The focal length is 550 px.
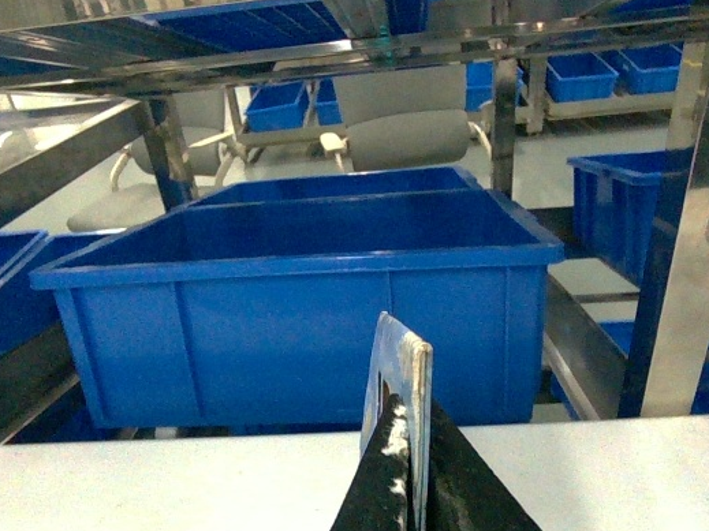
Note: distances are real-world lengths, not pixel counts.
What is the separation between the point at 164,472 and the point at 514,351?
0.310 metres

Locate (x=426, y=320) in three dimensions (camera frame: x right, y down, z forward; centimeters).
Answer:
(6.4, 4.8, 48.5)

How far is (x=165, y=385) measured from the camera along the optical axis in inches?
20.93

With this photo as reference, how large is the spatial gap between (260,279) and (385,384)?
1.240 ft

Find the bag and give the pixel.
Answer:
(406, 371)

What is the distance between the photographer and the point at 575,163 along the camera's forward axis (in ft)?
3.360

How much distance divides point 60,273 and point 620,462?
0.489m

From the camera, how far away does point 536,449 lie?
1.324ft

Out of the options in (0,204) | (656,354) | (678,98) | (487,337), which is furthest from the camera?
(0,204)

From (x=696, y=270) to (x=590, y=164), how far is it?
63.4 cm

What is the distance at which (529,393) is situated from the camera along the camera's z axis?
0.498m

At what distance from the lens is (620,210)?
0.864m

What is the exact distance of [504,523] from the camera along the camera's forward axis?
0.219ft

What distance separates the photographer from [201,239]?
83.6 cm

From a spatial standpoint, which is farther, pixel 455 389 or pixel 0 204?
pixel 0 204

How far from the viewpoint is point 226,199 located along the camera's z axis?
1.049 metres

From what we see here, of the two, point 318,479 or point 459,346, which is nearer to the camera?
point 318,479

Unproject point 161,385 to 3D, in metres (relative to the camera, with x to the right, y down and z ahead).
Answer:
(-0.186, 0.117, 0.532)
